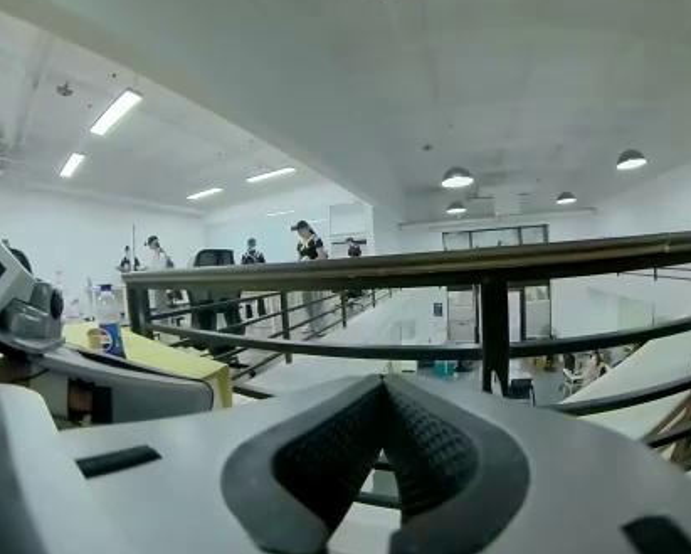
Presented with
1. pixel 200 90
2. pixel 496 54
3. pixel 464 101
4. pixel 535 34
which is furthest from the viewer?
pixel 464 101

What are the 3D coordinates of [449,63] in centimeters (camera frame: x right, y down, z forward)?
(124.1, -268.2, 236.0)

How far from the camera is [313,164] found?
2824 millimetres

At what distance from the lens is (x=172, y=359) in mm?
691

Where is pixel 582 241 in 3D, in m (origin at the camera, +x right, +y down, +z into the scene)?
(0.503, -0.065, 0.400)

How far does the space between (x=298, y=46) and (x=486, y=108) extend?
2.96 m

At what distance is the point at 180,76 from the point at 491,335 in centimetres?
202.9

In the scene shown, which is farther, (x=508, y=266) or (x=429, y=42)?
(x=429, y=42)

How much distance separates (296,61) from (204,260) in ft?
6.71

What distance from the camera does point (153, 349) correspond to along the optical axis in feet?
2.51

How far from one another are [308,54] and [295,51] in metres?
0.24

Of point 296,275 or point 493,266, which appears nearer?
point 493,266

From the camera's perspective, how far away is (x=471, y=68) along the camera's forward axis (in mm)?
2374

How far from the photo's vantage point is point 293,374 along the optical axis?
7.133ft

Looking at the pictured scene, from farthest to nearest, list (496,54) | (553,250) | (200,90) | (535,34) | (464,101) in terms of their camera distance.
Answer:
1. (464,101)
2. (496,54)
3. (535,34)
4. (200,90)
5. (553,250)

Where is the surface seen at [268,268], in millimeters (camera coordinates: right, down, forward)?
(-219, -22, 712)

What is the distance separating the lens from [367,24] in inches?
76.00

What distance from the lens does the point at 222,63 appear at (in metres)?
1.36

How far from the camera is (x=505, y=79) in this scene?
95.96 inches

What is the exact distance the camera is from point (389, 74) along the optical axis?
2665 mm

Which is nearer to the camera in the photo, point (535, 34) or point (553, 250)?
point (553, 250)

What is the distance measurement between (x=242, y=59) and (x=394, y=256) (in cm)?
204.6

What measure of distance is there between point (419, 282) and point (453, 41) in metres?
3.23
